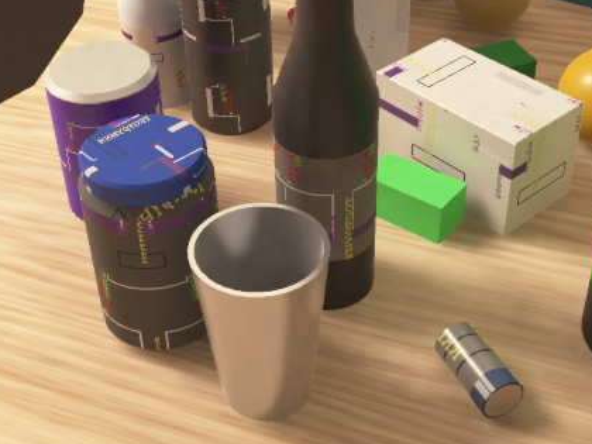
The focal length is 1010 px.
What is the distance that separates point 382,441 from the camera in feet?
1.796

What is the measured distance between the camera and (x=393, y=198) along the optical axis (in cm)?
67.3

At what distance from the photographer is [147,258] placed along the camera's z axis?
54.8 centimetres

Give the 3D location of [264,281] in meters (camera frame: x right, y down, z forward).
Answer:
(-0.018, 0.033, 0.565)

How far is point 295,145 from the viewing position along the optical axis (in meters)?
0.552

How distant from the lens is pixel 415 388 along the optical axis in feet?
1.889

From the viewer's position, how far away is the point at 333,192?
56.6 centimetres

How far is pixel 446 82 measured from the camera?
0.683 meters

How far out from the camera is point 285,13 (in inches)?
36.36

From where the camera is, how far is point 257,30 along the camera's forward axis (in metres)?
0.722

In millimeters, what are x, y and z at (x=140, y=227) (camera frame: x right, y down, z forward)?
(-83, 3, 534)

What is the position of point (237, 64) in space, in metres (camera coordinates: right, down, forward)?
(-0.043, -0.115, 0.730)
